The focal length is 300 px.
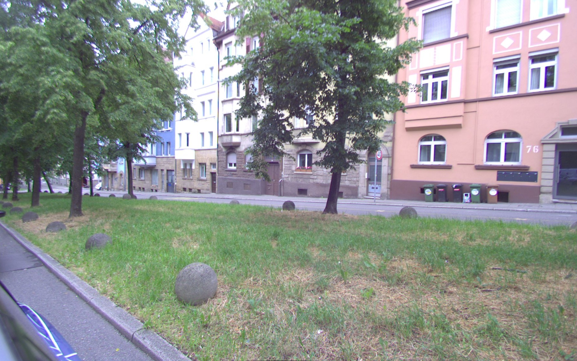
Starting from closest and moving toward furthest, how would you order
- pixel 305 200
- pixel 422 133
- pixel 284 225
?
pixel 284 225
pixel 422 133
pixel 305 200

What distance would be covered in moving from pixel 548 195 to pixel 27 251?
18.6 m

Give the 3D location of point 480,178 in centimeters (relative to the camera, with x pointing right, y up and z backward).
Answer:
(986, 7, -1501)

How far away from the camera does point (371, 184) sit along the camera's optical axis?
19292 mm

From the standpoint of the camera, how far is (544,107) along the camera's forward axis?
1335 centimetres

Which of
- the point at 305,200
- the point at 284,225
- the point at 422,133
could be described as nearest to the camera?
the point at 284,225

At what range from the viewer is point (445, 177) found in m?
16.1

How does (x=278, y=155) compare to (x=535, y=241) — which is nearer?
(x=535, y=241)

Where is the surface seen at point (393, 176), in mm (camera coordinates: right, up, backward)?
(6535, 156, -17952)

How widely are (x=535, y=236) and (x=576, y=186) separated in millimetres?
11169

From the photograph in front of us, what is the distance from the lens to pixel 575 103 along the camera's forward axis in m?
12.7

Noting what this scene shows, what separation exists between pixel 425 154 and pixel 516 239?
13162mm

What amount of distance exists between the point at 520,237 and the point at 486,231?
50 cm

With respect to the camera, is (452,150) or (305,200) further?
(305,200)

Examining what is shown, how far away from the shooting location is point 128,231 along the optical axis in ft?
24.4

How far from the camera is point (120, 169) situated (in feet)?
157

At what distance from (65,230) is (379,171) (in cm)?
1614

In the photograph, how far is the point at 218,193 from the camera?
1175 inches

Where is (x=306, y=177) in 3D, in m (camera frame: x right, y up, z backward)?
(1.67, 0.19, -22.49)

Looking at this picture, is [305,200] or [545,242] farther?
[305,200]

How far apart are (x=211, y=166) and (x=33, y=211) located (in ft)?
59.4

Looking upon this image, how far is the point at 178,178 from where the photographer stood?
35.4m

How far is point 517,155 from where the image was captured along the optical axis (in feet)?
47.3
